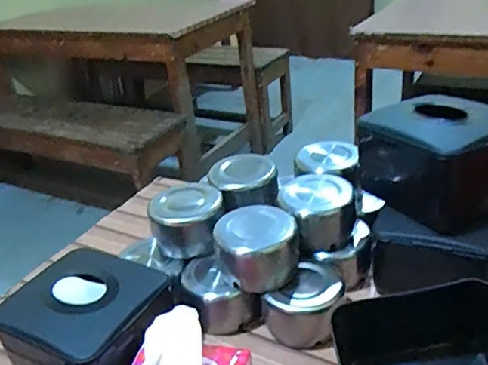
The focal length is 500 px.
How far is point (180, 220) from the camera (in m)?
0.515
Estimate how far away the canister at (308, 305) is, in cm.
49.0
